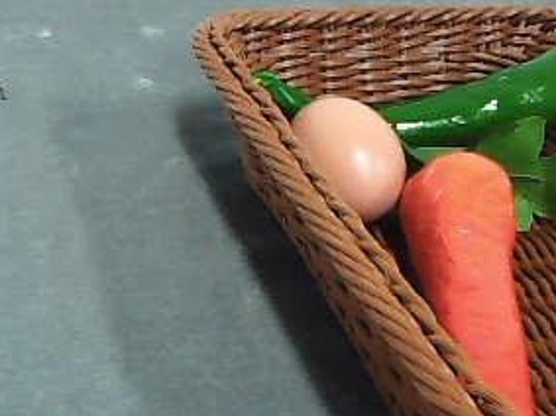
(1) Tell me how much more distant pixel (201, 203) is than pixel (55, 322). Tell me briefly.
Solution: Pixel (201, 203) sits 8.2 centimeters further back.
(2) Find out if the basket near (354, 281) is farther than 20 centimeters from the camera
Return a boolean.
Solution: True
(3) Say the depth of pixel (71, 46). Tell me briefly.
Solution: Somewhere near 53.2 centimeters.
